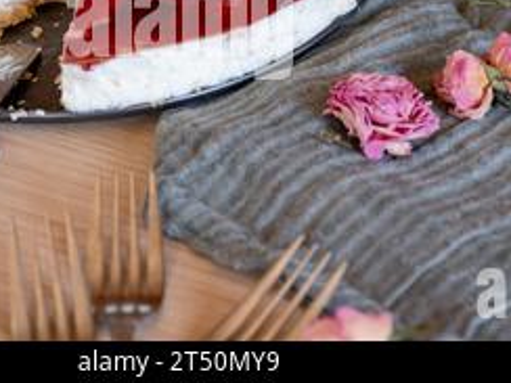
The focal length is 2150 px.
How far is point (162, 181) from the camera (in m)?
0.811
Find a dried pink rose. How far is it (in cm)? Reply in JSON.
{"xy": [382, 111], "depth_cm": 81.7}
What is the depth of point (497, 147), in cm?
82.1
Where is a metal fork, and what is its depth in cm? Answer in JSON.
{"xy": [126, 258], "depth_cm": 77.5}
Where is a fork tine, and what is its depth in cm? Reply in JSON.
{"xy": [153, 243], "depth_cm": 77.3}
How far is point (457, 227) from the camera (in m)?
0.780
